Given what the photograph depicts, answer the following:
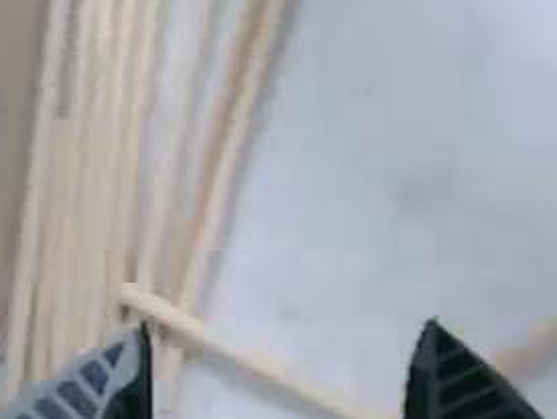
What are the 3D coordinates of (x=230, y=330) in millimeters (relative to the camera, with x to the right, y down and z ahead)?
(-13, 32, 245)

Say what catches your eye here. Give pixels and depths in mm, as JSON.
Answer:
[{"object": "single chopstick", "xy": [222, 344], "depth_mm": 245}]

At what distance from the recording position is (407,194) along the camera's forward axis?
0.236 m

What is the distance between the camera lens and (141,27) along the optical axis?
263mm

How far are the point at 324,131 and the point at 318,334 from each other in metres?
0.053

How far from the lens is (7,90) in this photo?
254 millimetres

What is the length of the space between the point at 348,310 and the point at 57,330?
0.084 m

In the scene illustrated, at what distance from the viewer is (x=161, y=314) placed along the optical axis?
25.1 cm

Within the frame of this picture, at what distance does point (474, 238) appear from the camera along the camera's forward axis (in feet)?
0.754

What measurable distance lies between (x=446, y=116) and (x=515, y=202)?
0.027 metres

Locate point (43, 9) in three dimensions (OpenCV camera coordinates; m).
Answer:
(-0.069, -0.059, 0.266)

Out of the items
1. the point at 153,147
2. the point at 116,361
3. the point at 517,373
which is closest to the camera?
the point at 116,361

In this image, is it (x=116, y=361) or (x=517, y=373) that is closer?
(x=116, y=361)

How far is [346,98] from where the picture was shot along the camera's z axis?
243mm

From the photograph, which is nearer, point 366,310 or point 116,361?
point 116,361

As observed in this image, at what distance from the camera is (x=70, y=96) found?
0.870ft

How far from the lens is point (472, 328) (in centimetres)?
22.8
